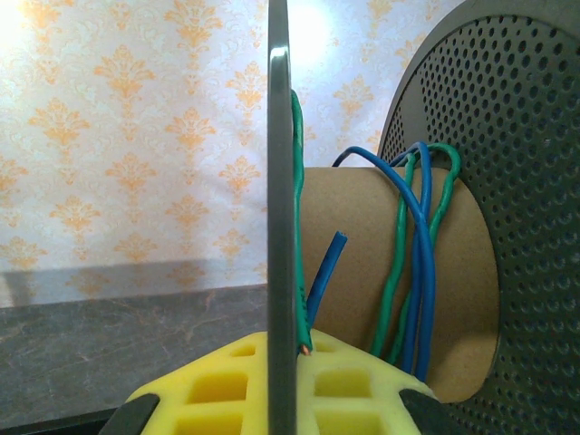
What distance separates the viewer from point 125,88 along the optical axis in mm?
395

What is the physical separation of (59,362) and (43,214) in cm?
19.5

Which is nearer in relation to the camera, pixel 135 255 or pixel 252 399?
pixel 252 399

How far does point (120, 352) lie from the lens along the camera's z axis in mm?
490

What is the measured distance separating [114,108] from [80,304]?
1.030ft

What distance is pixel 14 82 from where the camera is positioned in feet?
1.188

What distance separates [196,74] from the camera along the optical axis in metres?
0.408

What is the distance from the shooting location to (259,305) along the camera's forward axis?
603mm

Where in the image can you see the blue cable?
(422, 272)

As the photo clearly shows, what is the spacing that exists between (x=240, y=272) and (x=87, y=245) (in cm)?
23.9

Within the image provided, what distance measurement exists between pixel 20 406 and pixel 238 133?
418mm

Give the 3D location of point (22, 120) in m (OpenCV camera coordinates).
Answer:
(-0.287, -0.107, 0.384)

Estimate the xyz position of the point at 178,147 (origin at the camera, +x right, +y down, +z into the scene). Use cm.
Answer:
(-13.7, -9.1, 45.3)

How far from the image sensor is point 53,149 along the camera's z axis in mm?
411

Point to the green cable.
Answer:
[391,299]

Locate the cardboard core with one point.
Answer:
[348,254]

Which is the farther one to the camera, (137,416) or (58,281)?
(58,281)

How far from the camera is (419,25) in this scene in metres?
0.449

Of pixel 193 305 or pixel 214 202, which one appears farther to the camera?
pixel 193 305

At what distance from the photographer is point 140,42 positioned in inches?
14.70
